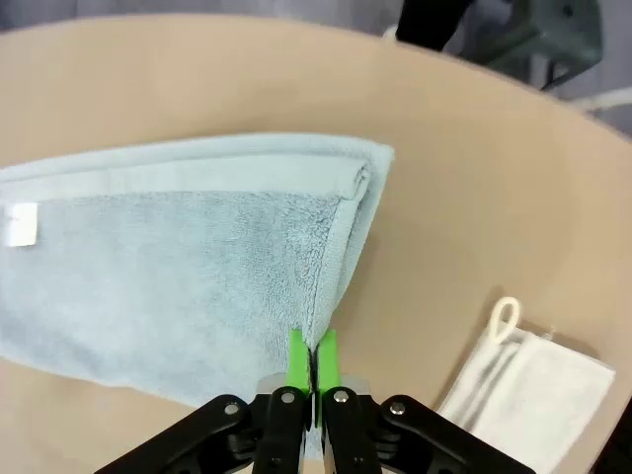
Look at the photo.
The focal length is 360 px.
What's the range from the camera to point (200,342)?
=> Estimated at 0.217 m.
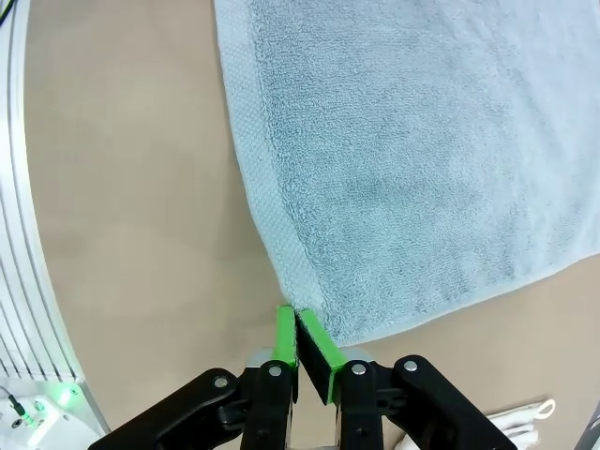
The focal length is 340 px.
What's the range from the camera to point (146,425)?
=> Estimated at 0.073 m.
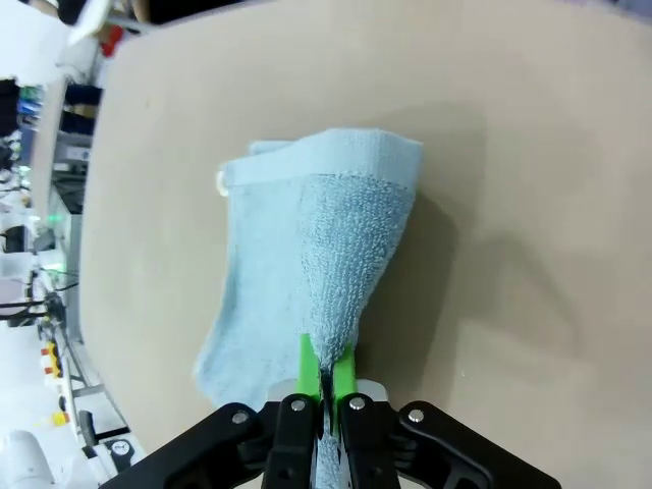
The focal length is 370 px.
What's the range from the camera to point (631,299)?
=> Estimated at 0.120 m.
